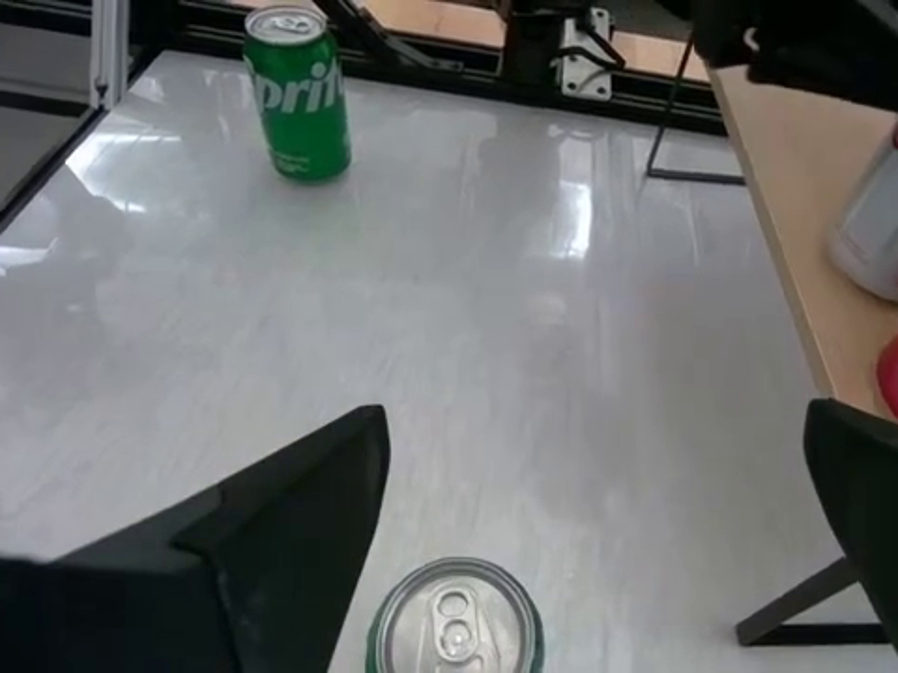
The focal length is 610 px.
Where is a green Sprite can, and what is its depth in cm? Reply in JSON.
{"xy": [459, 617], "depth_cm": 21.4}
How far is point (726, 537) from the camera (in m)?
0.377
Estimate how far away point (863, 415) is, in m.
0.097
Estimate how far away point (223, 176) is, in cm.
51.2
